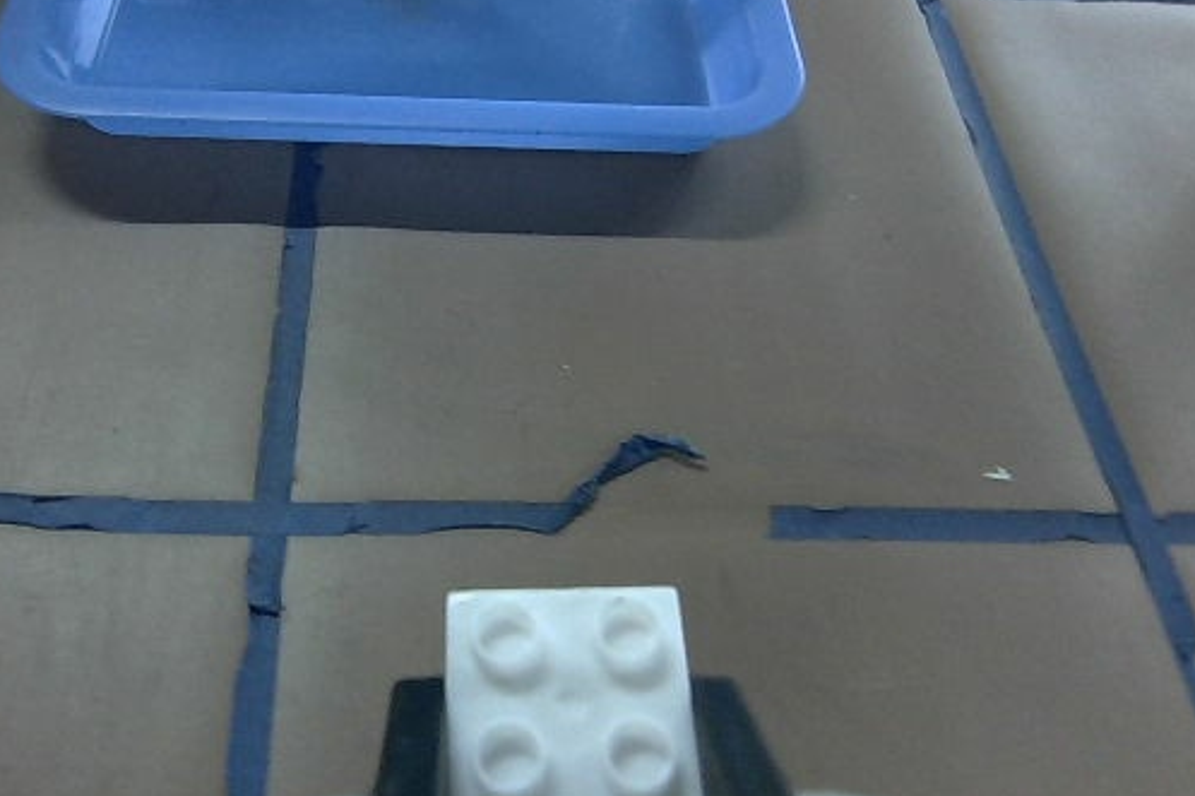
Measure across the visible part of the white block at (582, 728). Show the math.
Actual size: about 3.1 cm
Edges: (448, 732), (693, 726)
Size in the image = sqrt((693 - 448)^2 + (732 - 726)^2) = 245 px
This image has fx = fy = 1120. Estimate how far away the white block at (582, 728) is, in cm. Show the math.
Distance = focal length * actual size / size in the image = 1120 * 3.1 / 245 = 14.2 cm
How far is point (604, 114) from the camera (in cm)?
34.9
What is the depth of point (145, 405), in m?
0.316
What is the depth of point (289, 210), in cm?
36.1
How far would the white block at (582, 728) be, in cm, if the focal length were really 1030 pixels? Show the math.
Distance = focal length * actual size / size in the image = 1030 * 3.1 / 245 = 13.0 cm
